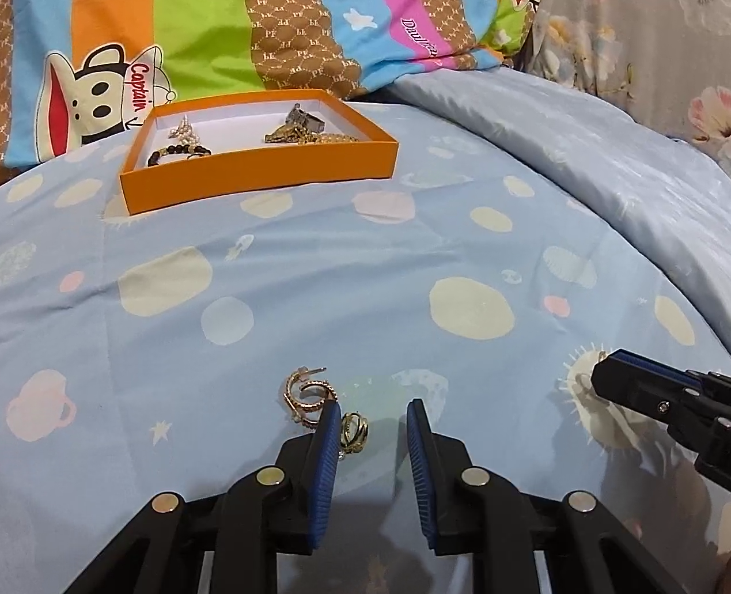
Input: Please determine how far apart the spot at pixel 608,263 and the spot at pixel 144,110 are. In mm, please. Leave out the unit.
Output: 561
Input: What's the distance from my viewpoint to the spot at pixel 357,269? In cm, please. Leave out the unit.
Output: 19.0
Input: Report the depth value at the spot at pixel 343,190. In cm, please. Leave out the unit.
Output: 25.0
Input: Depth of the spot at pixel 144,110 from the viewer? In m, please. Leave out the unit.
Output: 0.365
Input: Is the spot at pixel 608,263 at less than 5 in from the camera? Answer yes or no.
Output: No.
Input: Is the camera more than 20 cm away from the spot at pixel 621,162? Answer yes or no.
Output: Yes.
